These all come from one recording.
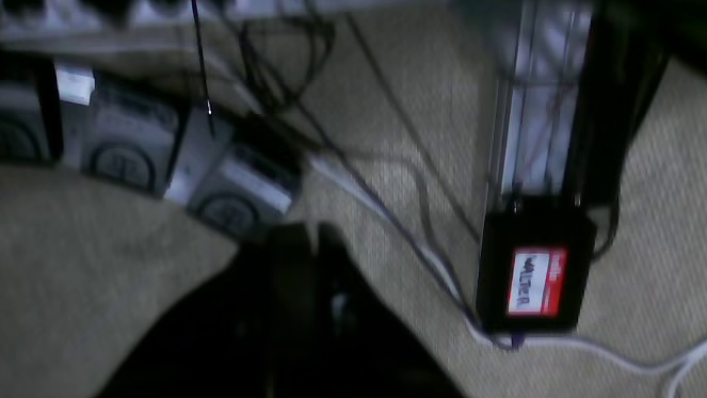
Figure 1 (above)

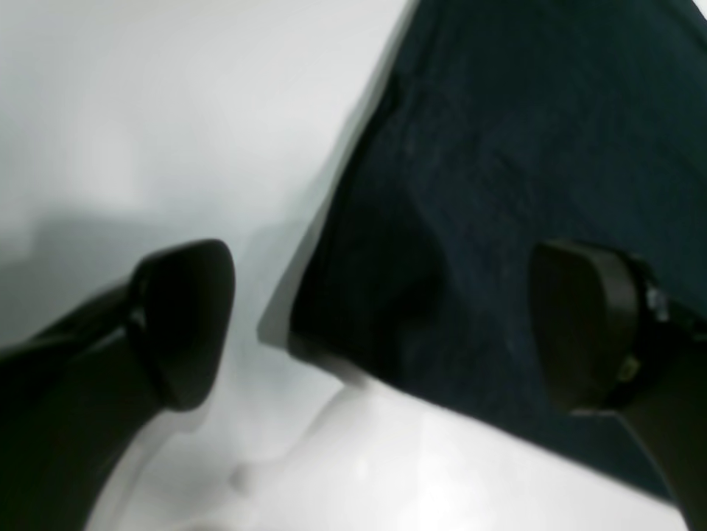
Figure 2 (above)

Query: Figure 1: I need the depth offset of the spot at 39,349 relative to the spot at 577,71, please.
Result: 16 cm
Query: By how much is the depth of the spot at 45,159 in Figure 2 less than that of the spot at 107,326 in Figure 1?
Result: 60 cm
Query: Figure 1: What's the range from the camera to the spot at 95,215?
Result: 66 cm
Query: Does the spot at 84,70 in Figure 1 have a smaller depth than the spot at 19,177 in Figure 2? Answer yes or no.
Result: no
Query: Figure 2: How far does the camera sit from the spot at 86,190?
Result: 12 cm
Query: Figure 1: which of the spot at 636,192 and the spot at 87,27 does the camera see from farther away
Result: the spot at 636,192
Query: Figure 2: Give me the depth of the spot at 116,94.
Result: 13 cm
